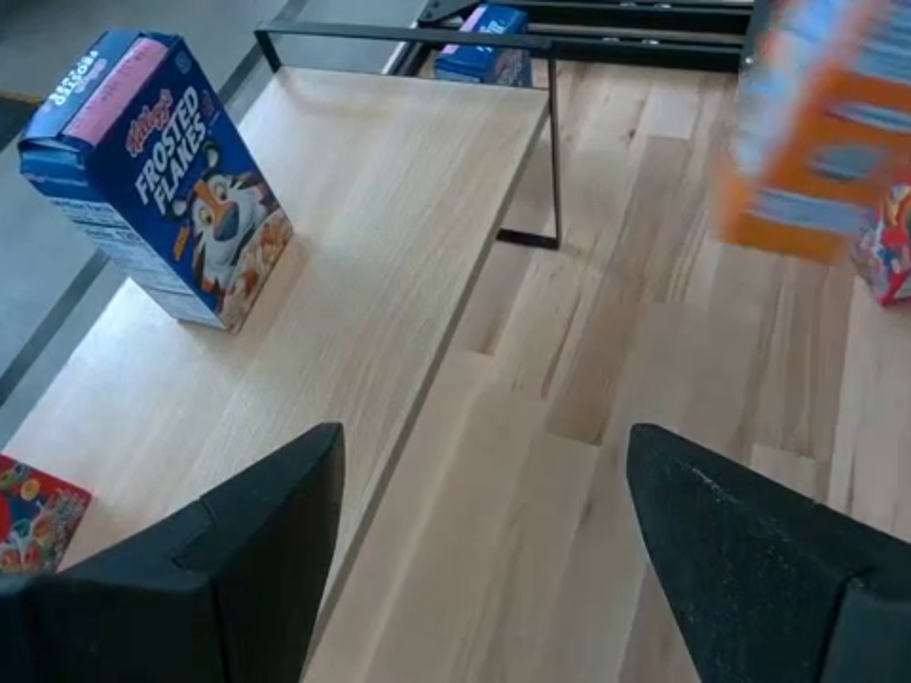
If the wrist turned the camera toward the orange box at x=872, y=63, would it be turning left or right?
Right
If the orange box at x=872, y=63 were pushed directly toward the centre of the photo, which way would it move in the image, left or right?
Left
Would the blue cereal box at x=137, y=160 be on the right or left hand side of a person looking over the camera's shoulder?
Left
